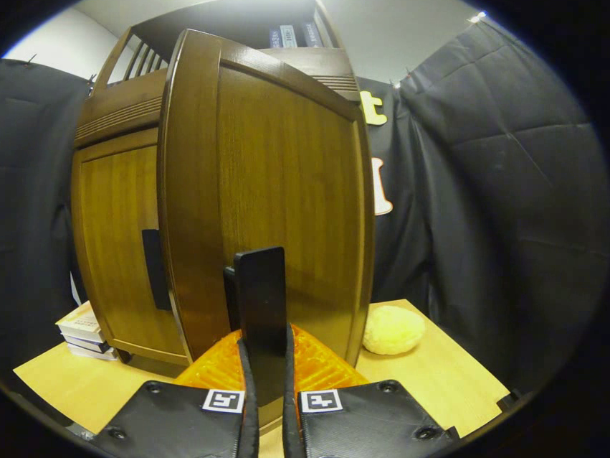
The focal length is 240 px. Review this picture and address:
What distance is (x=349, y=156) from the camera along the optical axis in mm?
298

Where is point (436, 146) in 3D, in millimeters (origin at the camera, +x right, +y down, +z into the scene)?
(651, -441, 914)

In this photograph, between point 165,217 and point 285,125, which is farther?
point 285,125

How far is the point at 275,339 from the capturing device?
0.126 m

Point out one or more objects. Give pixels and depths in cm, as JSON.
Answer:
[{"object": "fluffy pale yellow ball", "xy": [392, 330], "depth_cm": 50.1}]

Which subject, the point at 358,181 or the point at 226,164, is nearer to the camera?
the point at 226,164

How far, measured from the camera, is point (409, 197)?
3.732 feet

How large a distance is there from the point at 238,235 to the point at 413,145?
1255mm

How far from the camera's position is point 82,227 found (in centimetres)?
28.4

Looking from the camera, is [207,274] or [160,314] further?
[160,314]

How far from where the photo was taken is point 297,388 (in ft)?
0.244

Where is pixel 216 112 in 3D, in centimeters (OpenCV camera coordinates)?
(-5.9, -9.4, 13.5)

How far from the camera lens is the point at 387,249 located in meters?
1.146

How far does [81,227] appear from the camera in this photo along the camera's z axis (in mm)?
283

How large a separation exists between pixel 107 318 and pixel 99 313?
2.2 centimetres

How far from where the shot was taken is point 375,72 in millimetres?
1168

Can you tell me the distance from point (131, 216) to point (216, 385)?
0.346 meters

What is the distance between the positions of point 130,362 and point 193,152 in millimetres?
626
